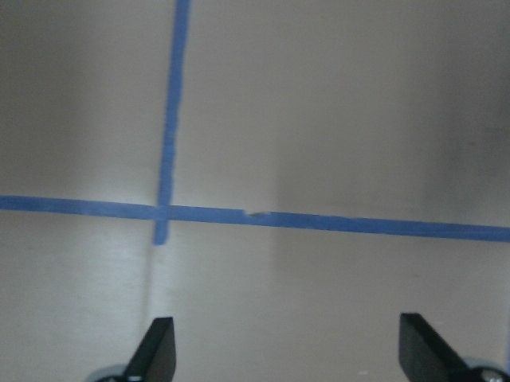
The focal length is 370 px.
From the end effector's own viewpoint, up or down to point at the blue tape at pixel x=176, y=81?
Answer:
up
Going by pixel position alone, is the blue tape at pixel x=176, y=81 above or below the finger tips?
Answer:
above
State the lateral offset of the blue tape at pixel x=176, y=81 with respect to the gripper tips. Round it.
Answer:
left 0.07m
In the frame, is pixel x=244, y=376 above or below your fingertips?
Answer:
below
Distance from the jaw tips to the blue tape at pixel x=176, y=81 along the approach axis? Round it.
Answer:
about 0.10m
